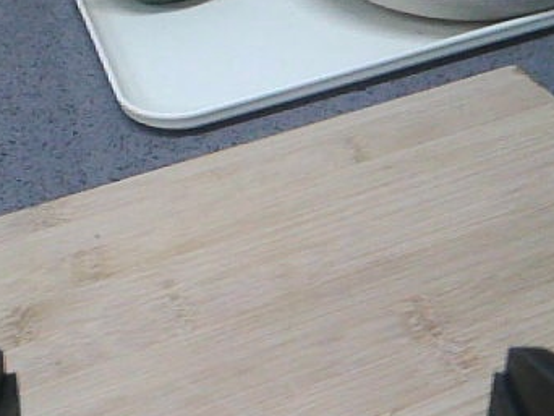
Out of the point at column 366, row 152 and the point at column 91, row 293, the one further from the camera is the point at column 366, row 152.
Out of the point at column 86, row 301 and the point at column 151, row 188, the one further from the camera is the point at column 151, row 188.
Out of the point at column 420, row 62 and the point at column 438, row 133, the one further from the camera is the point at column 420, row 62.
